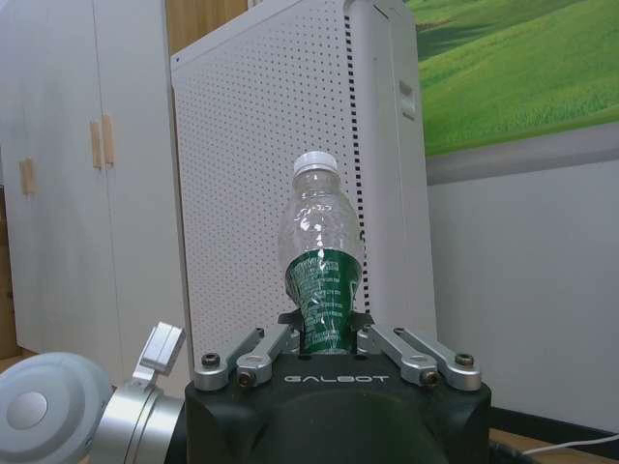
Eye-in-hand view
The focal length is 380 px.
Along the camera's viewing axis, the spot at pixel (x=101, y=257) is 1.331 m out.
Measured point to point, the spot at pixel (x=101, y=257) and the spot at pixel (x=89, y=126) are 0.464 m apart.
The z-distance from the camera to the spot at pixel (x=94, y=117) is 1.293 m.
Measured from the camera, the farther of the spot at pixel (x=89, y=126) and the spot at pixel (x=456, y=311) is the spot at pixel (x=89, y=126).
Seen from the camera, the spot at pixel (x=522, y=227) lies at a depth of 0.966 m.
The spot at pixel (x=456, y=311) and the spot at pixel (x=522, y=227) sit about 0.295 m from each other.
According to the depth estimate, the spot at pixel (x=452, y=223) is 1.076 m from the camera.
